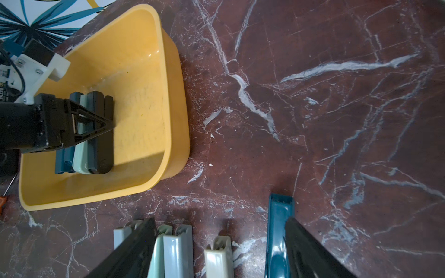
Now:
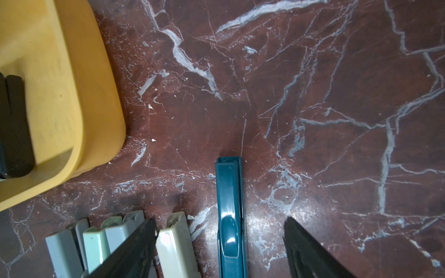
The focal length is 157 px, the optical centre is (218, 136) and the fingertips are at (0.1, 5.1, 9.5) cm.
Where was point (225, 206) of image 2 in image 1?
[278, 244]
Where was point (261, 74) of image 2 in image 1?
[321, 124]
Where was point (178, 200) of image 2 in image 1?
[225, 224]
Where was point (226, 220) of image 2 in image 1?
[277, 259]
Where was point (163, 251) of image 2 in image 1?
[211, 271]
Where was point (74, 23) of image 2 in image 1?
[172, 69]
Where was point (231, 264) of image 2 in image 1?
out of view
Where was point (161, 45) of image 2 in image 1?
[229, 86]
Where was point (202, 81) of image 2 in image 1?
[262, 122]
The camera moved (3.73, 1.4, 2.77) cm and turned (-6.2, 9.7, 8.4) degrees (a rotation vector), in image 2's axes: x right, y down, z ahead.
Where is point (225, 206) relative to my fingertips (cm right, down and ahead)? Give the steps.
Match in image 1: (278, 244)
Lens distortion: small
Corrected for the turn = (278, 244) rotated by (6.2, -9.7, -8.4) degrees = (259, 209)
Shift in x = 259 - 225 = 34 px
Pixels from centre = 259 - 218 = 41 px
Depth = (focal length · move right - pixels from centre · move ahead) / shift = (157 · 3.73 - 41 · 2.77) / 34 = (585.61 - 113.57) / 34 = 472.04 / 34 = 13.9 cm
Right of the camera ≈ 0.6 cm
Down from the camera ≈ 5.8 cm
Offset = (right, down, depth) - fingertips = (0.6, 5.8, 13.9) - (0.1, 5.1, 9.5) = (0.5, 0.7, 4.4) cm
Is that point where the fingertips would close? no
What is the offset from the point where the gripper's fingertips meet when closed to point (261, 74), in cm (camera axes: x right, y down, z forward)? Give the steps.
Match in image 1: (321, 124)
Lens distortion: small
Corrected for the turn = (321, 124) rotated by (6.2, -9.7, -8.4) degrees = (284, 96)
Shift in x = 284 - 261 = 23 px
Pixels from centre = 284 - 218 = 66 px
Depth = (focal length · move right - pixels from centre · move ahead) / shift = (157 · 3.73 - 66 · 2.77) / 23 = (585.61 - 182.82) / 23 = 402.79 / 23 = 17.5 cm
Right of the camera ≈ 4.8 cm
Down from the camera ≈ -6.5 cm
Offset = (right, down, depth) - fingertips = (4.8, -6.5, 17.5) - (0.1, 5.1, 9.5) = (4.7, -11.6, 8.0) cm
Is that point where the fingertips would close? no
